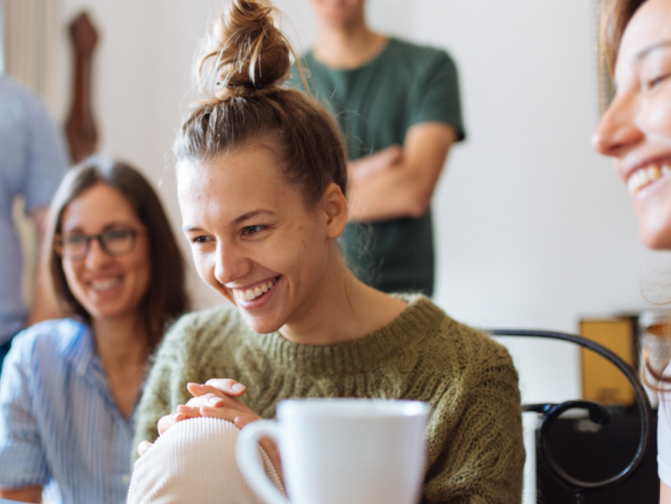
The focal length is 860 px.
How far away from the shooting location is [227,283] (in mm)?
1180

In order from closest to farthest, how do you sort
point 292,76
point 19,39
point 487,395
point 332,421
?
point 332,421 < point 487,395 < point 292,76 < point 19,39

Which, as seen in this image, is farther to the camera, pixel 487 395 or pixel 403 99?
pixel 403 99

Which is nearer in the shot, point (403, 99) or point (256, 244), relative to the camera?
point (256, 244)

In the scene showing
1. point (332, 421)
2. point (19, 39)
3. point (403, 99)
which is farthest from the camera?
point (19, 39)

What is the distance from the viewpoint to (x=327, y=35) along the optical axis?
2.32m

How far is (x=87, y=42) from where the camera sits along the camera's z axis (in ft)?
12.1

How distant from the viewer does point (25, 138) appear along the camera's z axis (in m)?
2.56

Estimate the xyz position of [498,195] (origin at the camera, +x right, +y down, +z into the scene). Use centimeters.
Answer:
(62, -22, 333)

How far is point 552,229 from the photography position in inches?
128

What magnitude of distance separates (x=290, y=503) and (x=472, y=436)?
581 millimetres

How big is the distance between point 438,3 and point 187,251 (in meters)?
1.61

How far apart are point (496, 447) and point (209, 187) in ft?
1.67

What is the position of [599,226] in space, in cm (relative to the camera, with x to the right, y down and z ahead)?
(95, -9, 320)

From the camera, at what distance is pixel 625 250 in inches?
124

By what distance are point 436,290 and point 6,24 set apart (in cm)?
198

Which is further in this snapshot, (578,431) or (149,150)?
(149,150)

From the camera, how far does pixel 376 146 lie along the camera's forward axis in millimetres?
2328

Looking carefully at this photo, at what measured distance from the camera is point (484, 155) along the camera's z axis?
11.0 ft

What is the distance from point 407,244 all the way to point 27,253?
1853 millimetres

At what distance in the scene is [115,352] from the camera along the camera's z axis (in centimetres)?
184

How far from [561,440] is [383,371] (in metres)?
0.28

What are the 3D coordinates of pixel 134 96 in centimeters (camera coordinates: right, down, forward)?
(-94, -73, 400)
